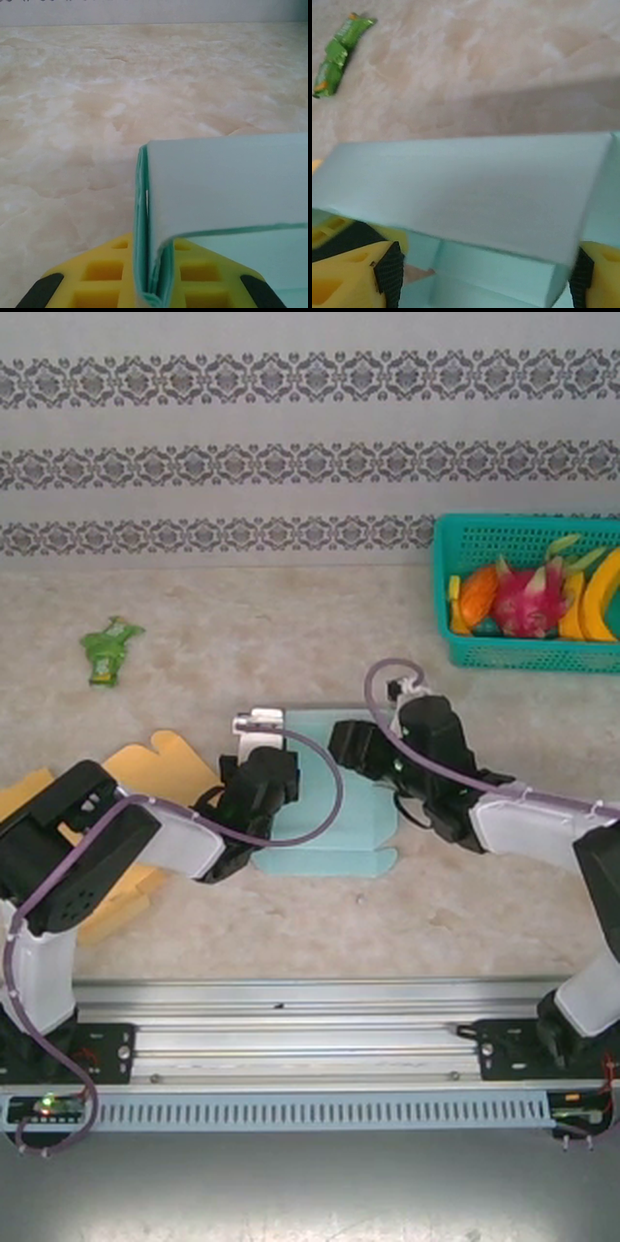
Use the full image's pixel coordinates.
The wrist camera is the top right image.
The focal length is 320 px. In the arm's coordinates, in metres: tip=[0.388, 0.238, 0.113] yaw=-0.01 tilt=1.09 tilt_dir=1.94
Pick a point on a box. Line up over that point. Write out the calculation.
Box: pixel (467, 191)
Going straight down, the gripper lands at: (486, 257)
Offset right in the image ≈ 0.000 m
Offset up in the image ≈ 0.018 m
Image right, in the arm's axes = (cos(yaw), sin(yaw)) = (cos(-0.01), sin(-0.01)) = (1.000, -0.010)
Image up, in the arm's axes = (-sin(yaw), cos(yaw)) = (0.010, 1.000)
Move = offset right × image right + offset up × image up = 0.000 × (1.000, -0.010) + 0.018 × (0.010, 1.000) = (0.000, 0.018) m
Target = tip + move = (0.388, 0.238) + (0.000, 0.018) = (0.388, 0.256) m
Distance to move = √(0.000² + 0.018²) = 0.018 m
Lined up before moving (within 0.02 m)? 0.018 < 0.02, so yes
